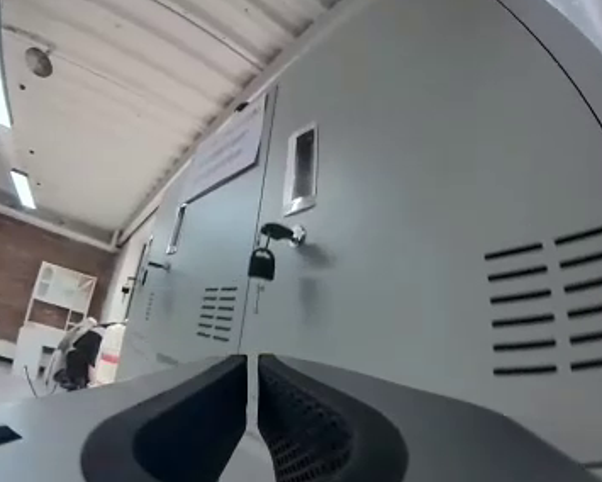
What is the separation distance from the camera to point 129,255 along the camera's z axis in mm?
3440

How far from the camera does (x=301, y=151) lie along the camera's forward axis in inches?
10.51

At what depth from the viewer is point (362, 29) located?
0.26 metres

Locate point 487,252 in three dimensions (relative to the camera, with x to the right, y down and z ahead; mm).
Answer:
(99, 7, 125)

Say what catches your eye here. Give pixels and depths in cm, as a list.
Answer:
- key (263,253): 20.7 cm

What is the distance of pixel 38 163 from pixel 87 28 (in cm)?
230.8

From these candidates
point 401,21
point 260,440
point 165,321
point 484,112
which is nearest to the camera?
point 484,112

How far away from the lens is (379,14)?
0.24 meters

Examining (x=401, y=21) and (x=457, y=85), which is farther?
(x=401, y=21)

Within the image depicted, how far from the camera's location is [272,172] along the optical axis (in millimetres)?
300

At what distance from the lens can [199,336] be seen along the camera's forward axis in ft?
0.94

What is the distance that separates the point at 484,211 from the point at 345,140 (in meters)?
0.14

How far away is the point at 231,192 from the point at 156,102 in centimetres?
179.6

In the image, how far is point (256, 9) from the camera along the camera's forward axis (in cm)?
102.2

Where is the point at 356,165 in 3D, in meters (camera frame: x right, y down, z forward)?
(0.047, -0.062, 0.207)

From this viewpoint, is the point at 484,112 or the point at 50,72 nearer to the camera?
the point at 484,112

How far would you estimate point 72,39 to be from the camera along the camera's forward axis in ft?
3.08
